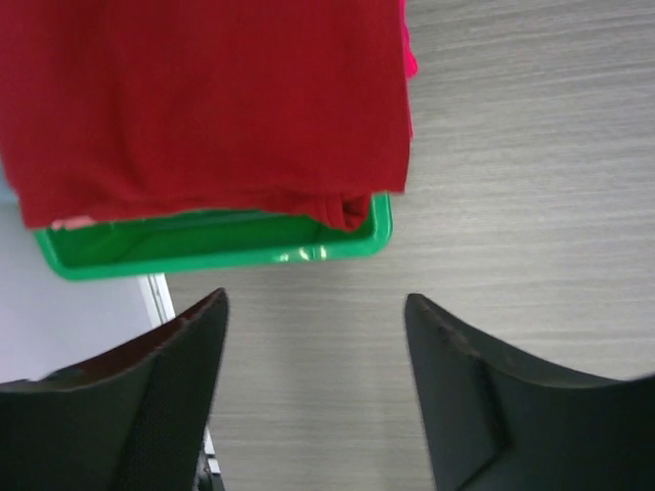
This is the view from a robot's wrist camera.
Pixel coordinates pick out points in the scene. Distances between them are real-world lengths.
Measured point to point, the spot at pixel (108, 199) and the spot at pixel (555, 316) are 323 mm apart.
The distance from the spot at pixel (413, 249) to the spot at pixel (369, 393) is 147 mm.
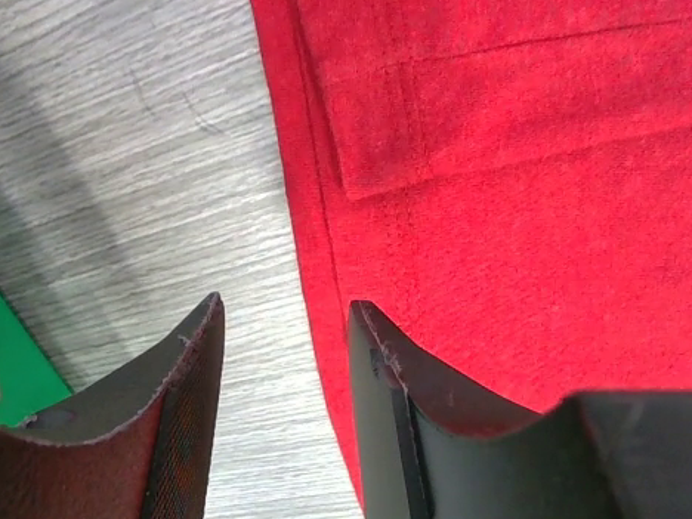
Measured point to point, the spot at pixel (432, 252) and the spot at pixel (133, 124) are 98 mm apart.
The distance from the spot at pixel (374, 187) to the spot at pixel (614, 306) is 81 mm.
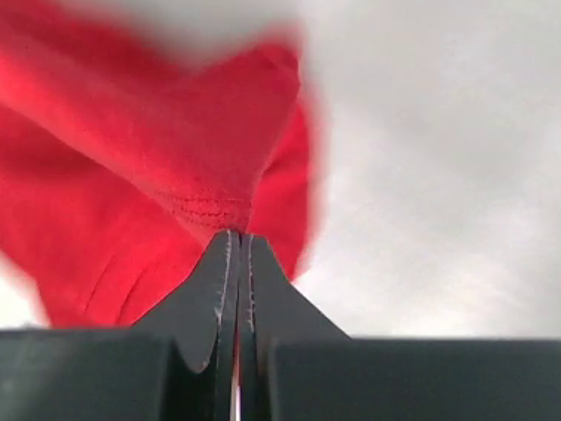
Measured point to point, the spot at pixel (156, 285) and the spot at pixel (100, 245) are 42 mm apart.
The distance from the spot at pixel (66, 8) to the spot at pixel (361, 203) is 208 mm.
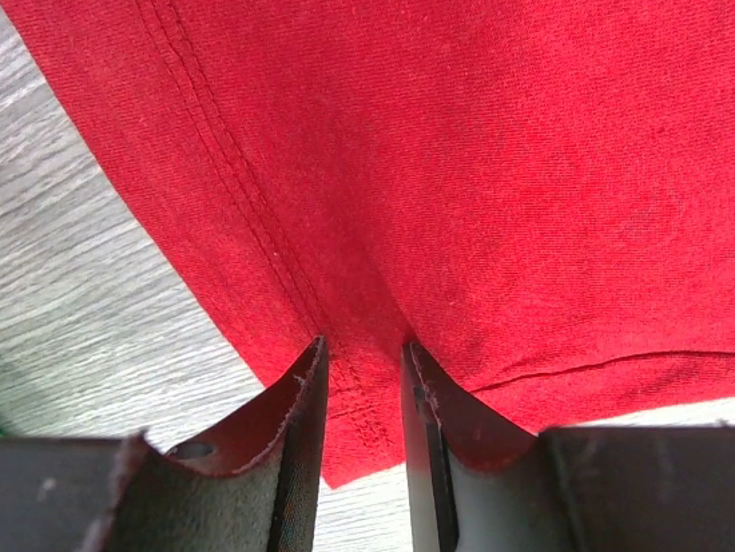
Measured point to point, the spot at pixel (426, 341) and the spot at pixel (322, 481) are 83 mm apart.
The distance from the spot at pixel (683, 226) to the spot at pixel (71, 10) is 141 mm.
